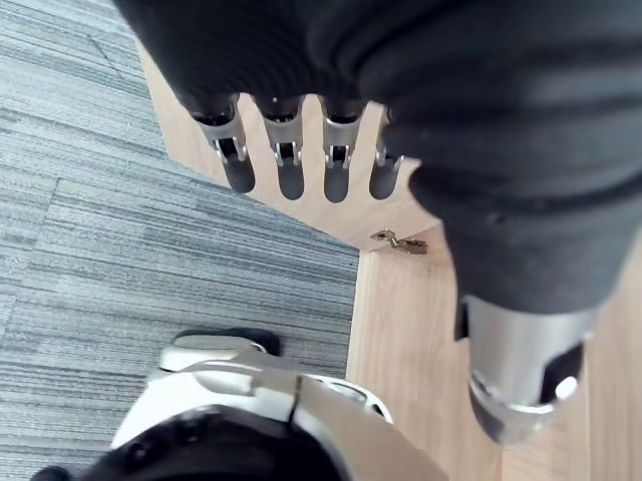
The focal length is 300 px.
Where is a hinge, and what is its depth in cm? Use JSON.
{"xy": [411, 246], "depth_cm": 56.2}
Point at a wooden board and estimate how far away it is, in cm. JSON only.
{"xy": [353, 219], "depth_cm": 53.4}
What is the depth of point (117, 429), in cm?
50.0
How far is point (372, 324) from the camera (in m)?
0.626
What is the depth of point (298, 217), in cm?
61.3
